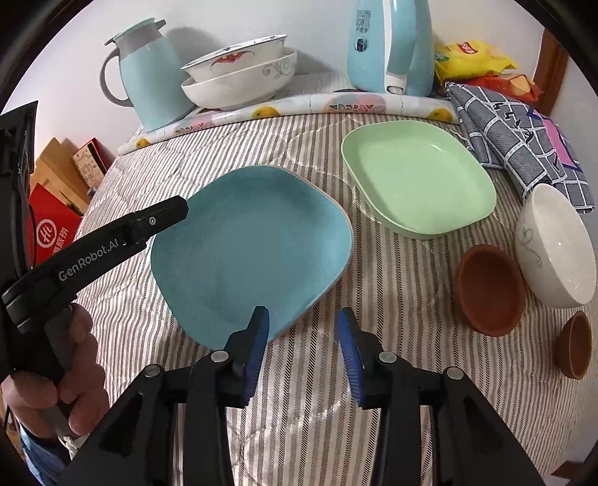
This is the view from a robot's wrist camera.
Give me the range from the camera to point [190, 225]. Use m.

Depth: 0.184 m.

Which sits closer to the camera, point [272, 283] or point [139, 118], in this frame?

Pretty sure it's point [272, 283].

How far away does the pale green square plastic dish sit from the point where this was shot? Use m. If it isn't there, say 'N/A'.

Depth: 0.203 m.

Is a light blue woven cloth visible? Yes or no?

no

